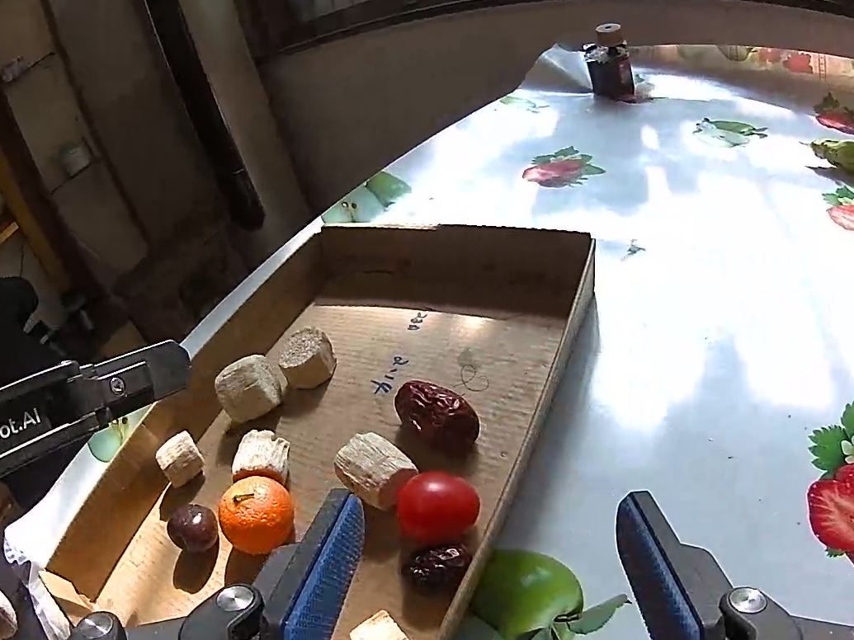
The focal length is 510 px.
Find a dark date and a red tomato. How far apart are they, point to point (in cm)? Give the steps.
Dark date: at (433, 412), depth ≈ 21.8 cm
Red tomato: at (437, 505), depth ≈ 18.5 cm
Offset in the image plane ≈ 3.2 cm
Depth offset = 21.8 − 18.5 = 3.3 cm
Total distance = √(offset in the image plane² + depth offset²) = √(3.2² + 3.3²) = 4.6 cm
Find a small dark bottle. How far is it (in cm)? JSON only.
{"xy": [607, 54], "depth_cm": 55.0}
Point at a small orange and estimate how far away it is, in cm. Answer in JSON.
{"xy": [254, 512], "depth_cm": 19.1}
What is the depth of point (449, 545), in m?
0.182
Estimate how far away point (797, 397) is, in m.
0.213
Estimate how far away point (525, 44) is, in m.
1.212
